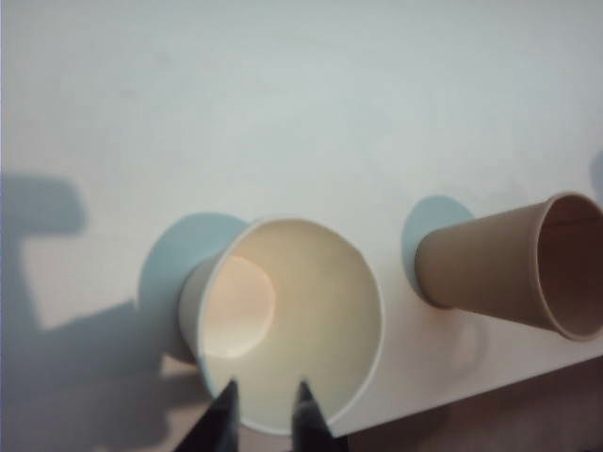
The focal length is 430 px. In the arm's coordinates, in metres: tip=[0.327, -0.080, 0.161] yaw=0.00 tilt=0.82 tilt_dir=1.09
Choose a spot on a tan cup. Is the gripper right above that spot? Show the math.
Tan cup: pixel (524, 266)
Going straight down, the gripper lands at: (211, 369)
Gap right in the picture ≈ 0.140 m
Gap up in the picture ≈ 0.044 m
Picture right, in the arm's axes = (cos(yaw), sin(yaw)) = (cos(0.00), sin(0.00)) = (1.000, 0.000)
Picture up, in the arm's axes = (-sin(yaw), cos(yaw)) = (0.000, 1.000)
Move = gap right * picture right + gap up * picture up = 0.140 * (1.000, 0.000) + 0.044 * (0.000, 1.000) = (0.140, 0.044) m
Goal = tip + move = (0.327, -0.080) + (0.140, 0.044) = (0.467, -0.036) m
Length of the move = sqrt(0.140^2 + 0.044^2) = 0.147 m
Lined up (within 0.02 m)? 0.147 >= 0.02, so no
